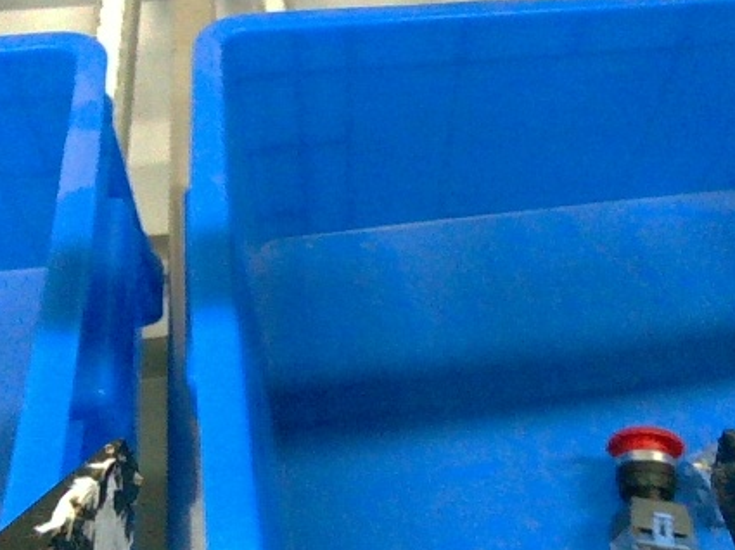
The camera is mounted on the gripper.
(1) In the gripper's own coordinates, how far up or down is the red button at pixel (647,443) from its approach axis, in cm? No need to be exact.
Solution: down 17
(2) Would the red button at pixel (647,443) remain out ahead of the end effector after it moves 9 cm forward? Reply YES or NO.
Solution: YES
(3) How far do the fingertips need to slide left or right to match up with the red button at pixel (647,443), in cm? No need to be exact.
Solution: right 13
